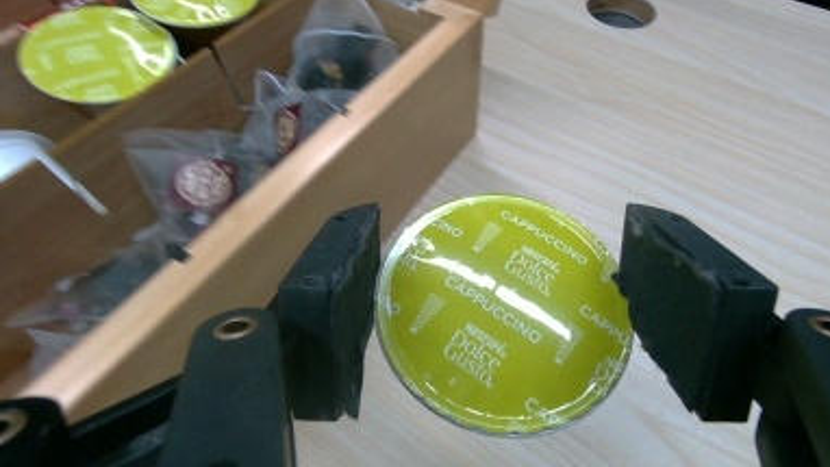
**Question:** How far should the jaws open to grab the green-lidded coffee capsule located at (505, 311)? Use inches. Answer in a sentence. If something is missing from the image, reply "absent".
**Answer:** I'd put it at 1.7 inches.

